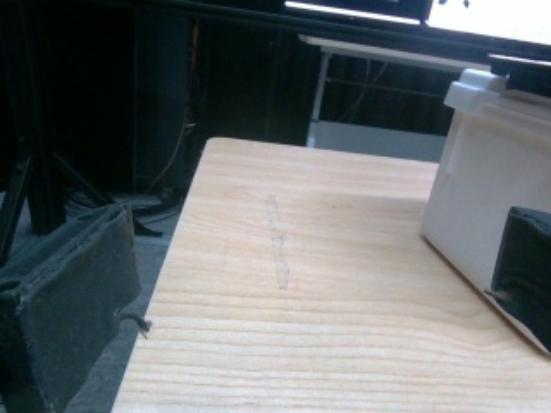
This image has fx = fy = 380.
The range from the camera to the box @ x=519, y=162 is 23 cm.
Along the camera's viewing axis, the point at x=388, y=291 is 26 cm out.
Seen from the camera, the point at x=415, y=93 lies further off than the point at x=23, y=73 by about 75 cm.
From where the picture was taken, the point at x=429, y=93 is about 177 cm away.
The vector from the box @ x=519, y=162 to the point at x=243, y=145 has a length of 36 cm.
